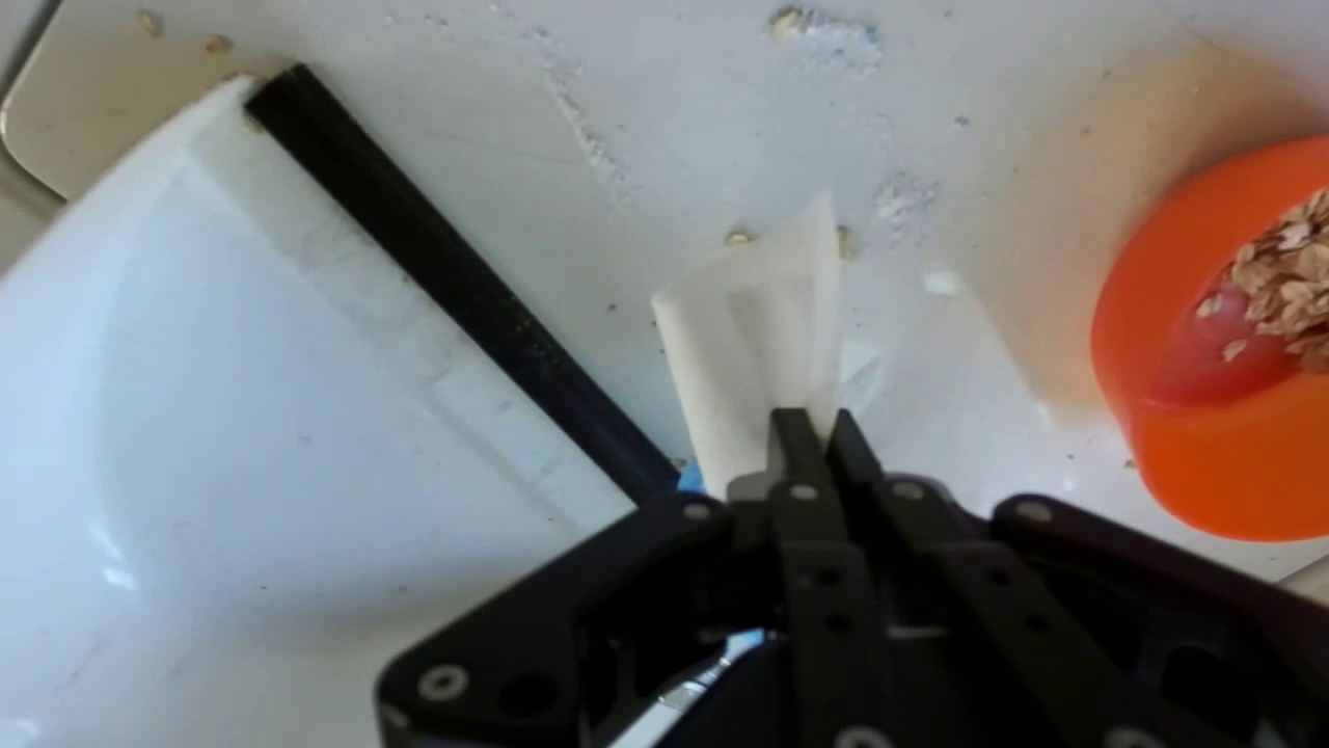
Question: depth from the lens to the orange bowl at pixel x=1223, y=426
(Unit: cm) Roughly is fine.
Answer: 24 cm.

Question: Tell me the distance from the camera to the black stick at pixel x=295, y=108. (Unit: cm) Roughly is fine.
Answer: 20 cm.

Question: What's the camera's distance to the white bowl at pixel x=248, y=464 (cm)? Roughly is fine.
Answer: 26 cm.

